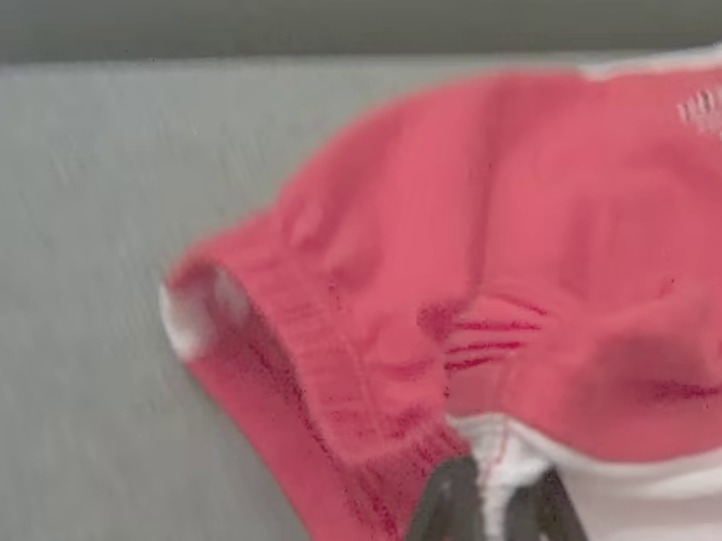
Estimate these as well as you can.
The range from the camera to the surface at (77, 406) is 22cm.
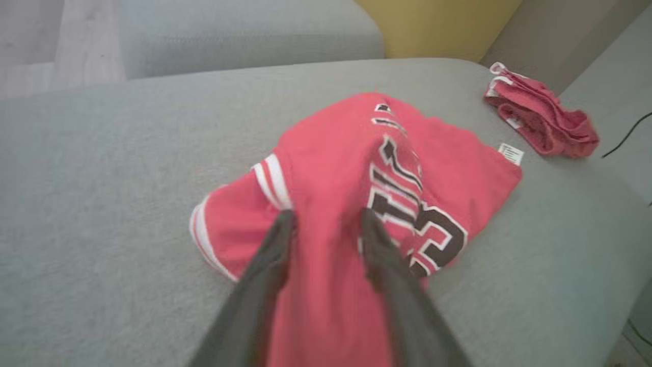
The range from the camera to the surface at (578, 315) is 22cm.
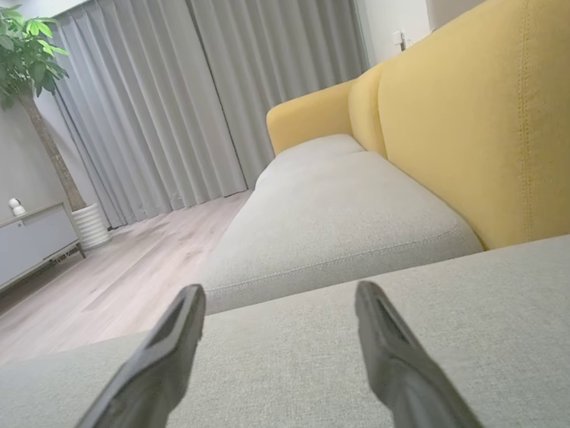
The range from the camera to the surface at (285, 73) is 375cm.
